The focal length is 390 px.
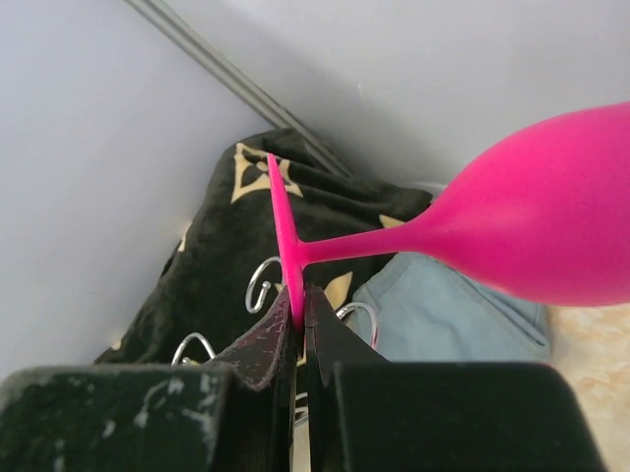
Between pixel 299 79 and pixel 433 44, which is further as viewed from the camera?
pixel 299 79

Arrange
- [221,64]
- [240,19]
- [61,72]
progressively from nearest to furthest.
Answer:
[240,19], [61,72], [221,64]

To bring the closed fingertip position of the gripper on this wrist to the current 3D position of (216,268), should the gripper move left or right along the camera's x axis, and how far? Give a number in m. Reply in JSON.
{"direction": "left", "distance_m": 0.145}

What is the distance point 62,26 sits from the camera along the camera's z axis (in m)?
0.55

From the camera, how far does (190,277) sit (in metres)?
0.59

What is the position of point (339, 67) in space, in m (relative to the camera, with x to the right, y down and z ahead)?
(0.031, -0.223, 0.498)

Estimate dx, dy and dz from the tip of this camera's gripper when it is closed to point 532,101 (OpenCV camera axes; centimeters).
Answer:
(20.8, -15.0, 21.0)

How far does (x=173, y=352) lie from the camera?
1.890 ft

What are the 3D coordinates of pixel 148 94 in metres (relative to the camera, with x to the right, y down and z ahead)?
(-0.276, -0.239, 0.633)

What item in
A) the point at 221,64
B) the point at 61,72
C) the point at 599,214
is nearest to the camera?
the point at 599,214

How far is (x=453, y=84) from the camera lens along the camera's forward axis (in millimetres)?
401

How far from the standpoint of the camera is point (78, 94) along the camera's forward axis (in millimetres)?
584

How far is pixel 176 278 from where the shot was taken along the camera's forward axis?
23.73 inches

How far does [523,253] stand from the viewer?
12.2 centimetres

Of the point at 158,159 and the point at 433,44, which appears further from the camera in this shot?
the point at 158,159

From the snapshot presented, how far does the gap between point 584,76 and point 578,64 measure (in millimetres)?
13

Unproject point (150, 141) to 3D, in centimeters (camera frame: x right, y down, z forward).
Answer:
(-28.1, -16.7, 65.3)

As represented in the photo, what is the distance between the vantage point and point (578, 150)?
4.57 inches

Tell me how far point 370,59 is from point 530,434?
470 millimetres

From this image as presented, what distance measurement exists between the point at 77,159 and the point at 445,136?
1.831 ft

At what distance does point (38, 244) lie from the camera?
0.61m

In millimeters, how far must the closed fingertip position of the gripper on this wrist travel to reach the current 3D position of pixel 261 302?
425

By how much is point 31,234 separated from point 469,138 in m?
0.66

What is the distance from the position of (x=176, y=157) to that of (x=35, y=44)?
0.804ft

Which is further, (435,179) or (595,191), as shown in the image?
(435,179)

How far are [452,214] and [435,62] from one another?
0.31 m

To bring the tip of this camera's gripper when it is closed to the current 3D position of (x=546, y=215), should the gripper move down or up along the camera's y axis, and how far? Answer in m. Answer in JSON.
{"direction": "up", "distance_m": 0.027}
